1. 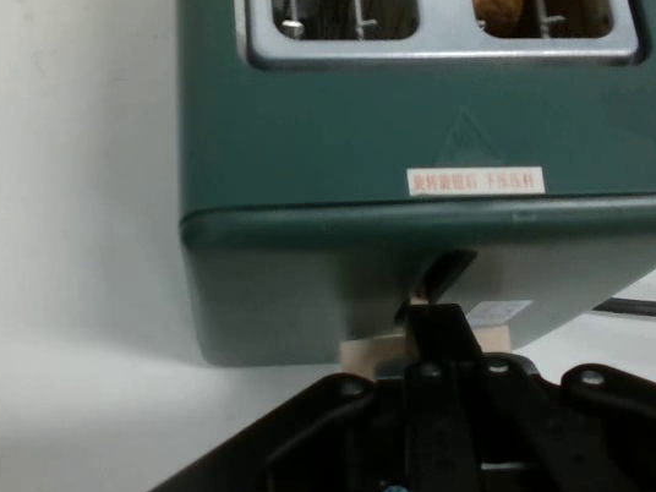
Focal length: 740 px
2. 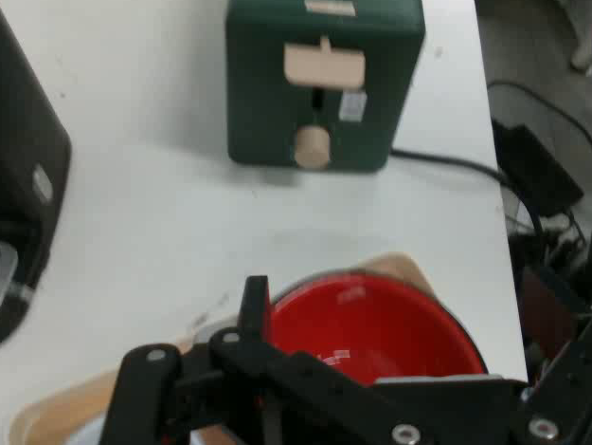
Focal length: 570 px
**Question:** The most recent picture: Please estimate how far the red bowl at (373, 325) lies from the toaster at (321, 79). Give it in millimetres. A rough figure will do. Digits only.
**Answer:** 164

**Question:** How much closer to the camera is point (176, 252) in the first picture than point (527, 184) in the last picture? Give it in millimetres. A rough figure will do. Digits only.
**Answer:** 817

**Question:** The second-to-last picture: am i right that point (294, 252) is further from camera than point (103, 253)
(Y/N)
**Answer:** N

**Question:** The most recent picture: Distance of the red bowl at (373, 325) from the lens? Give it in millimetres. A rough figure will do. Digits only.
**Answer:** 382

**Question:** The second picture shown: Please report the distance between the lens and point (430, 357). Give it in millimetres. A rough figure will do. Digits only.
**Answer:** 372

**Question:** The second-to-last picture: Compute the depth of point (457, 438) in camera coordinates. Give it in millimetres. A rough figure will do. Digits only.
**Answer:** 117

